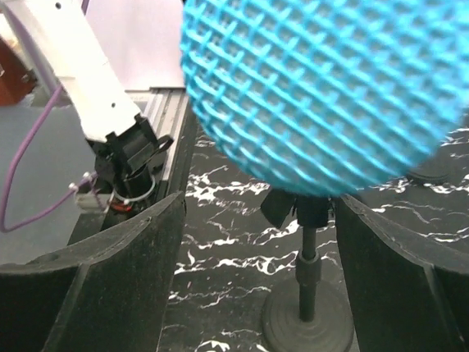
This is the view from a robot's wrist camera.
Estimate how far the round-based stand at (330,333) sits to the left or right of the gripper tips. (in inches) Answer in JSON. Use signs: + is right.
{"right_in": 3.2}
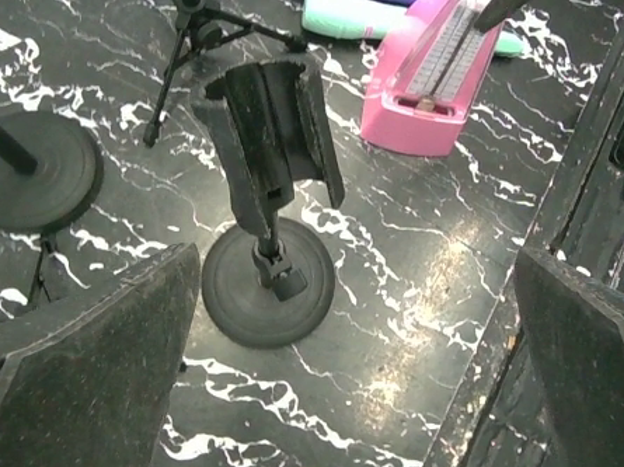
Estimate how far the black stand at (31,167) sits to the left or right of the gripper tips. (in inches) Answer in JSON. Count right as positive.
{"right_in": -10.7}
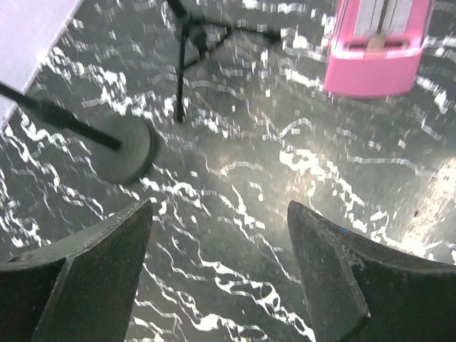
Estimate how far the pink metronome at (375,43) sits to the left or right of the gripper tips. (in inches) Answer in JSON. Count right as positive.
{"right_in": 5.8}
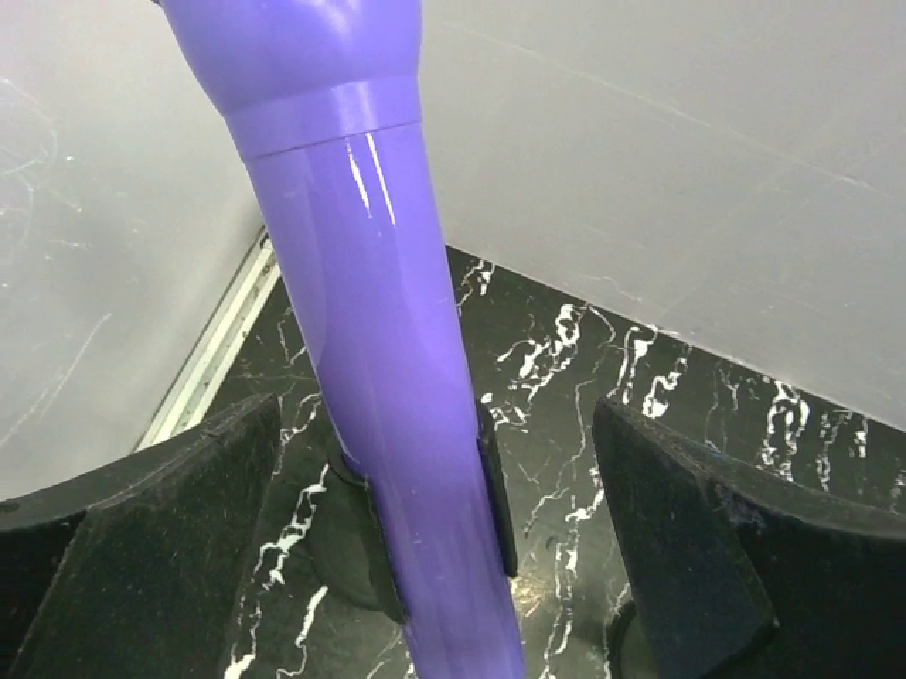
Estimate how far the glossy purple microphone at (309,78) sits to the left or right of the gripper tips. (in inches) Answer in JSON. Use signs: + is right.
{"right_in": -0.7}
